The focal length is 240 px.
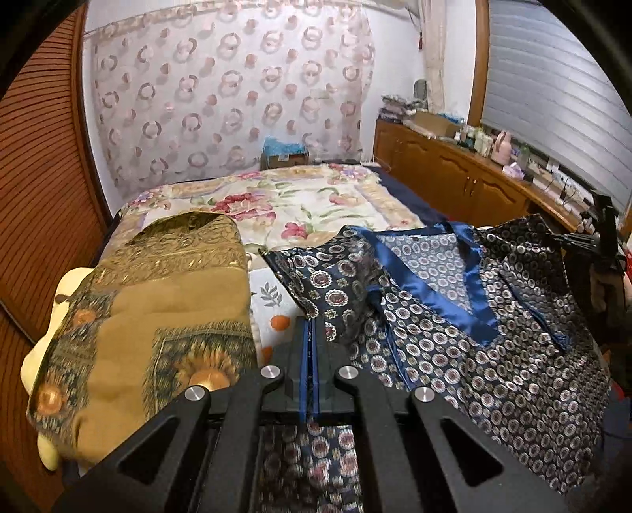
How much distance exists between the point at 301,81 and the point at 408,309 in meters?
1.952

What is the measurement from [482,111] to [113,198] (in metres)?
3.079

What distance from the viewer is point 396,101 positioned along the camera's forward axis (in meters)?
1.598

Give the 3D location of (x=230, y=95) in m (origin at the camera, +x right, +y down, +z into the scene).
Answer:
(-0.589, -1.269, 1.420)

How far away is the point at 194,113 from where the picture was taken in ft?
4.593

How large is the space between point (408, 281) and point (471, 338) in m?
0.110

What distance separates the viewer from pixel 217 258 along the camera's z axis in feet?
0.785

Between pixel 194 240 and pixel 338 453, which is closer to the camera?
pixel 338 453

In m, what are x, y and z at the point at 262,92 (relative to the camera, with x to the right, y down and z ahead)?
(-0.361, -1.316, 1.486)

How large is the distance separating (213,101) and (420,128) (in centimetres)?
156.7

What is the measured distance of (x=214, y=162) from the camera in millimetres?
1710

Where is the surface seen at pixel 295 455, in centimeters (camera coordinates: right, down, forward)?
(-1.1, 13.9, 13.9)

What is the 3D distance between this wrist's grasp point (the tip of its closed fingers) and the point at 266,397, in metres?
0.064

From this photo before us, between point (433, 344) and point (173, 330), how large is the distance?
0.815 ft

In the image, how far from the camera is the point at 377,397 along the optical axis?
63 mm

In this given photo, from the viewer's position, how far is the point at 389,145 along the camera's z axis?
6.163 ft

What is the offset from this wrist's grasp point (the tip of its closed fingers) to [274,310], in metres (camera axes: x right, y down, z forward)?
(-0.038, 0.014, 0.130)

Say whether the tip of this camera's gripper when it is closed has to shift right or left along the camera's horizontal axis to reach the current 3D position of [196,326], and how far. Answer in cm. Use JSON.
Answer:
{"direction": "left", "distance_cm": 9.1}

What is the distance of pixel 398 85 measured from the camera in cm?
168.4

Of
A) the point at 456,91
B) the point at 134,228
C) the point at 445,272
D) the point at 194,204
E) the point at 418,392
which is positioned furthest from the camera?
the point at 456,91

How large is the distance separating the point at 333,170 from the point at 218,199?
66.2cm

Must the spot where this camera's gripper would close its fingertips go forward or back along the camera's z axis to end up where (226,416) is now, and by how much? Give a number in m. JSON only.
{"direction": "back", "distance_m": 0.076}

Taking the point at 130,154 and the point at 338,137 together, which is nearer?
the point at 130,154

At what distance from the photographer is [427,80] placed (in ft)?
4.755

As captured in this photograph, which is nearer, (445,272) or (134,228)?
(445,272)

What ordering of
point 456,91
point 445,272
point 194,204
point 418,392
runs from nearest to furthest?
1. point 418,392
2. point 445,272
3. point 194,204
4. point 456,91

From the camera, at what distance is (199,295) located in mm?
203
